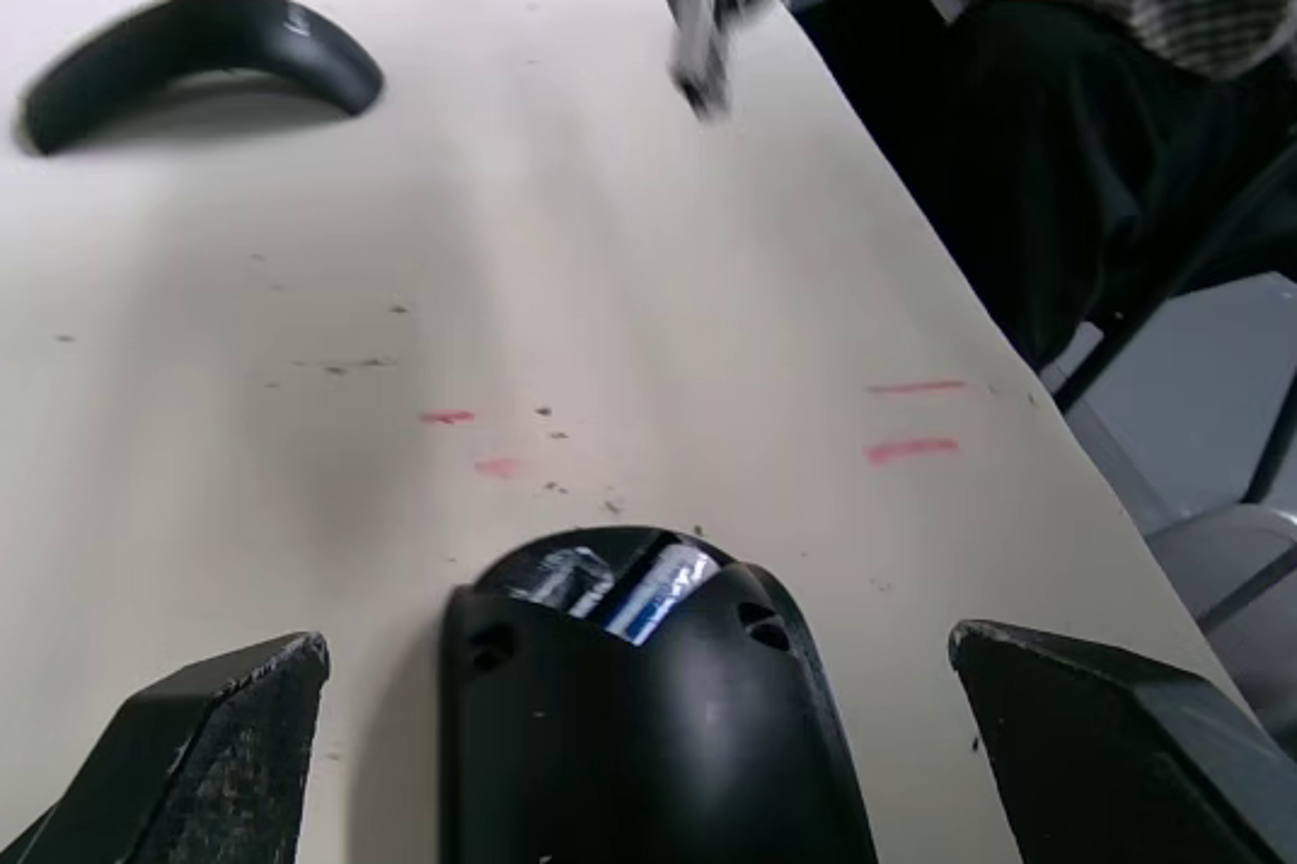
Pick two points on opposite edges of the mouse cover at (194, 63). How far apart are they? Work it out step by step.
Real size ≈ 10.3 cm
Edge pixels: (29, 85), (358, 43)
Size in pixels = √((358 − 29)² + (85 − 43)²) = 332 px
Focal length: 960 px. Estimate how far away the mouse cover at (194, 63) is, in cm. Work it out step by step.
Depth = focal length × real size ÷ size in pixels = 960 × 10.3 ÷ 332 = 29.8 cm
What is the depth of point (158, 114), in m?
0.305
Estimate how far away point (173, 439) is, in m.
0.201
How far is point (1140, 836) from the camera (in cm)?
7.1
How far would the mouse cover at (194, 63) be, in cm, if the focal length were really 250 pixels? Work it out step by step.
Depth = focal length × real size ÷ size in pixels = 250 × 10.3 ÷ 332 = 7.8 cm
